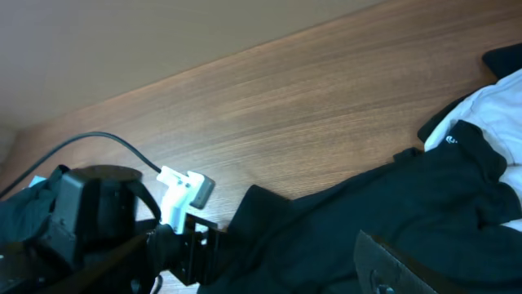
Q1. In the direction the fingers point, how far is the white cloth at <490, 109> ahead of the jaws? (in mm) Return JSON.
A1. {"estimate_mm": 271}

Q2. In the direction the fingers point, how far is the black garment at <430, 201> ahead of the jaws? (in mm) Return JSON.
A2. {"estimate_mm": 205}

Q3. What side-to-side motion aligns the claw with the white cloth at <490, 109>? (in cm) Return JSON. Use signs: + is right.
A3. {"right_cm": 31.0}

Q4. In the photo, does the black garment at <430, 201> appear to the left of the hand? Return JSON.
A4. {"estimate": false}

